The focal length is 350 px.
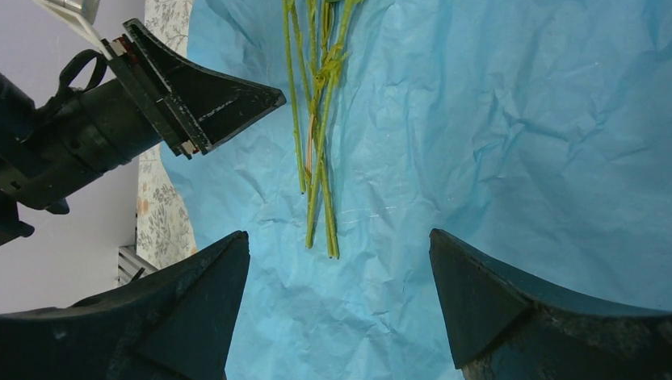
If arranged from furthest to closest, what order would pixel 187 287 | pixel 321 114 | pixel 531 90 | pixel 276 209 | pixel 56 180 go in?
pixel 276 209 → pixel 321 114 → pixel 56 180 → pixel 531 90 → pixel 187 287

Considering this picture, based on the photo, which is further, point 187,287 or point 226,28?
point 226,28

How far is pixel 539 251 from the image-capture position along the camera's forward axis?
0.197 m

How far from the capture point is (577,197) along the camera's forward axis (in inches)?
7.59

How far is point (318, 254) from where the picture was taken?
351 millimetres

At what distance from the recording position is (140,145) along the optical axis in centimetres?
27.0

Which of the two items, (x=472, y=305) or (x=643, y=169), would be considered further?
(x=643, y=169)

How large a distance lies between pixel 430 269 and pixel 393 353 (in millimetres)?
75

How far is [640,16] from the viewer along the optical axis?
0.178 m

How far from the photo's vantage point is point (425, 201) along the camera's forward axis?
0.882 ft

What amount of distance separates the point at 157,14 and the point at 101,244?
1.609ft

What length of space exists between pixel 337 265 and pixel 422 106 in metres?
0.165

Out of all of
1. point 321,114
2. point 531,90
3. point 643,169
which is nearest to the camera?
point 643,169

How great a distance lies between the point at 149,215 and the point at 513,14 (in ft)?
2.180

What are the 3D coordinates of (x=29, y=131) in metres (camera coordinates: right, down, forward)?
(-0.198, -0.038, 0.227)

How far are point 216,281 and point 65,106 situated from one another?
223mm

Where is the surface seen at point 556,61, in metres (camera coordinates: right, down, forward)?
(0.130, -0.075, 0.202)

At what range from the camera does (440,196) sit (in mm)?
259

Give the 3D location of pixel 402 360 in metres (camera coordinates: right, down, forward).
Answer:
(0.050, 0.128, 0.259)

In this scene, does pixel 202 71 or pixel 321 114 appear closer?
pixel 202 71

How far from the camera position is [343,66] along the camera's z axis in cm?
31.4

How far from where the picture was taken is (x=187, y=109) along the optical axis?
0.854ft

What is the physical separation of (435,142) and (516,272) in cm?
17.4
